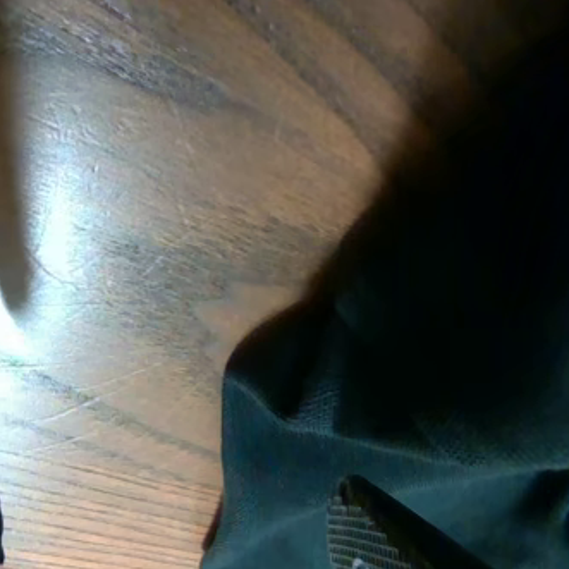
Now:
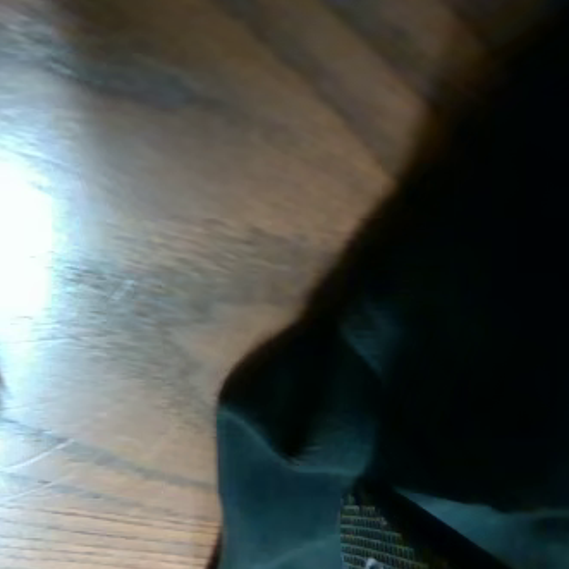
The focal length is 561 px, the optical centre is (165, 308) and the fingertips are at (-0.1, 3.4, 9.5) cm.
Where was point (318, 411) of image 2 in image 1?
[316, 384]
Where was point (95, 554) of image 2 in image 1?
[106, 513]
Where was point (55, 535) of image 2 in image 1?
[73, 491]
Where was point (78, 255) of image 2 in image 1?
[119, 230]
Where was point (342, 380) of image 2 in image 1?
[339, 358]
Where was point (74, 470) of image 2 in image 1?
[97, 428]
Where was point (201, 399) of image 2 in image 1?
[214, 369]
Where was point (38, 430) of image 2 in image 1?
[69, 387]
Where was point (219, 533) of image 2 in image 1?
[219, 502]
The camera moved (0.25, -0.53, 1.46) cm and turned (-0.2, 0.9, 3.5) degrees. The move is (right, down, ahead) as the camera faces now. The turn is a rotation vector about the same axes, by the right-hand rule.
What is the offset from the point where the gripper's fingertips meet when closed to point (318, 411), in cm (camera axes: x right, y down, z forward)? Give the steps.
Match in image 1: (316, 384)
Lens distortion: small
With the camera's turn undone = (316, 384) rotated by (0.2, -0.9, -3.5) degrees = (311, 373)
Disparity in y = 373 - 411 = -38 px
Pixels from centre = 373 - 308 = 65 px
Depth = (focal length × move down - pixels from centre × move ahead) / disparity = (561 × (-0.53) - 65 × 1.46) / (-38) = (-297.33 - 94.9) / (-38) = -392.23 / (-38) = 10.3 cm
Right of the camera = (x - centre x) × depth / focal length = (318 - 165) × 10.3 / 561 = 2.8 cm
Down from the camera = (y - centre y) × depth / focal length = (411 - 308) × 10.3 / 561 = 1.9 cm
Offset = (right, down, depth) - fingertips = (2.8, 1.9, 10.3) - (-0.1, 3.4, 9.5) = (2.9, -1.5, 0.8) cm
Between the fingers? maybe
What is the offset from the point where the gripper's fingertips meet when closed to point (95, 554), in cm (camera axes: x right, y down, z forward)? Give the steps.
Match in image 1: (106, 513)
Lens distortion: small
With the camera's turn undone = (106, 513) rotated by (0.2, -0.9, -3.5) degrees = (110, 515)
Disparity in y = 515 - 554 = -39 px
Pixels from centre = 515 - 308 = 207 px
Depth = (focal length × move down - pixels from centre × move ahead) / disparity = (561 × (-0.53) - 207 × 1.46) / (-39) = (-297.33 - 302.22) / (-39) = -599.55 / (-39) = 15.4 cm
Right of the camera = (x - centre x) × depth / focal length = (95 - 165) × 15.4 / 561 = -1.9 cm
Down from the camera = (y - centre y) × depth / focal length = (554 - 308) × 15.4 / 561 = 6.8 cm
Offset = (right, down, depth) - fingertips = (-1.9, 6.8, 15.4) - (-0.1, 3.4, 9.5) = (-1.8, 3.4, 5.9) cm
Between the fingers? no
